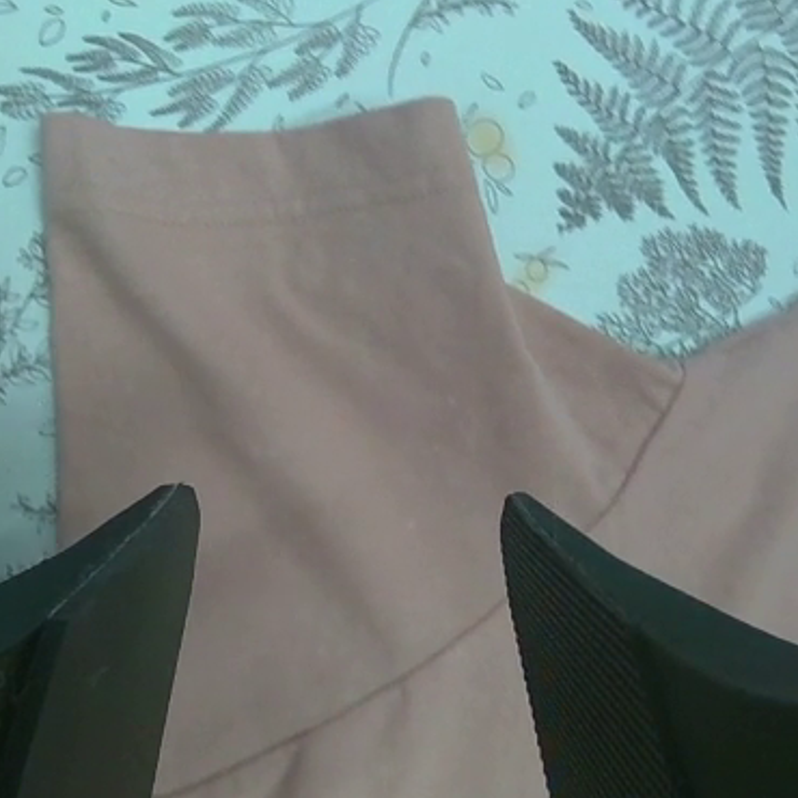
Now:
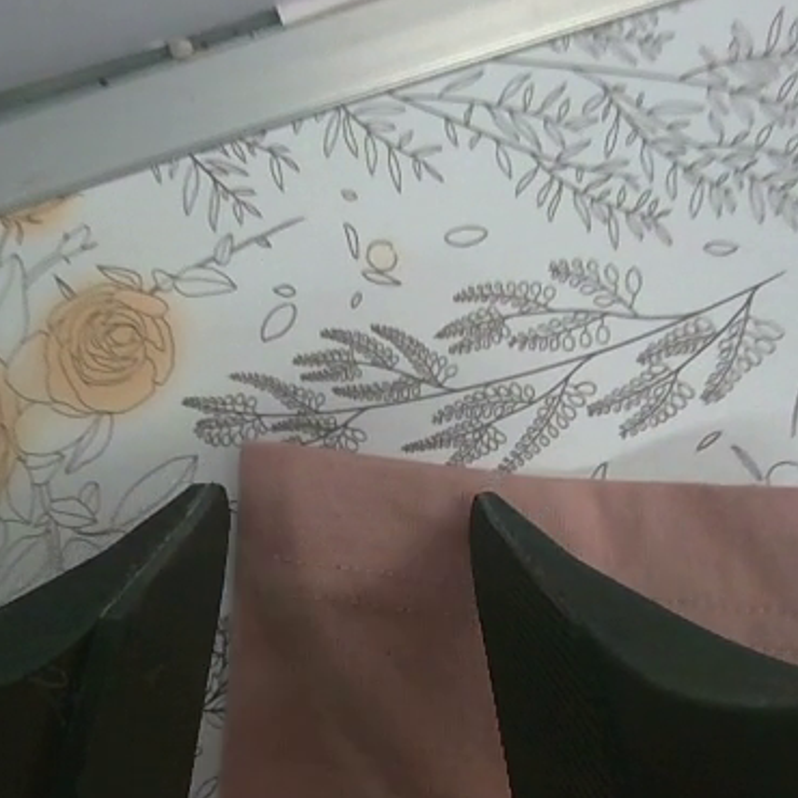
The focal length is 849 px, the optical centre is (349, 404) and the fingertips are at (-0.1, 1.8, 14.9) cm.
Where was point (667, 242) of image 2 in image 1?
out of view
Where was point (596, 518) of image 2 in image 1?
[279, 153]
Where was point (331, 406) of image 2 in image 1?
[97, 88]
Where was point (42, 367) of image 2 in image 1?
out of view
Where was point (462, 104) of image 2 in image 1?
out of view
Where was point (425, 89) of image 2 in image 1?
out of view
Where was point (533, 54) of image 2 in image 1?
out of view
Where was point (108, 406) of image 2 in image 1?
out of view
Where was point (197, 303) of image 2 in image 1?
out of view
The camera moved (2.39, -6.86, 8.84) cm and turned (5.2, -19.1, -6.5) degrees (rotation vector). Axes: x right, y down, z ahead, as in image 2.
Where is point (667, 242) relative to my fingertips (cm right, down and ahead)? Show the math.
Same point in image 1: out of view, so can't triangulate
Depth ≈ 15.8 cm
Right of the camera = (x - centre x) * depth / focal length = (667 - 349) * 15.8 / 849 = 5.9 cm
Down from the camera = (y - centre y) * depth / focal length = (242 - 404) * 15.8 / 849 = -3.0 cm
Offset = (right, down, depth) - fingertips = (5.9, -3.0, 15.8) - (-0.1, 1.8, 14.9) = (6.0, -4.8, 0.9) cm
If I closed now, would that point be between the fingertips? no
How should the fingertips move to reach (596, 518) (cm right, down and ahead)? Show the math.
Same point in image 1: (279, 153)
Lens distortion: small
Corrected for the turn = (279, 153) rotated by (-5.2, 19.1, 6.5) degrees = (590, 238)
Shift in y = 238 - 518 = -280 px
Pixels from centre = 238 - 404 = -166 px
Depth = (focal length * move down - pixels from centre * move ahead) / shift = (849 * (-6.86) - (-166) * 8.84) / (-280) = (-5824.14 - (-1467.44)) / (-280) = -4356.7 / (-280) = 15.6 cm
Right of the camera = (x - centre x) * depth / focal length = (596 - 349) * 15.6 / 849 = 4.5 cm
Down from the camera = (y - centre y) * depth / focal length = (518 - 404) * 15.6 / 849 = 2.1 cm
Offset = (right, down, depth) - fingertips = (4.5, 2.1, 15.6) - (-0.1, 1.8, 14.9) = (4.6, 0.3, 0.7) cm
If I closed now, would that point be between the fingertips? maybe
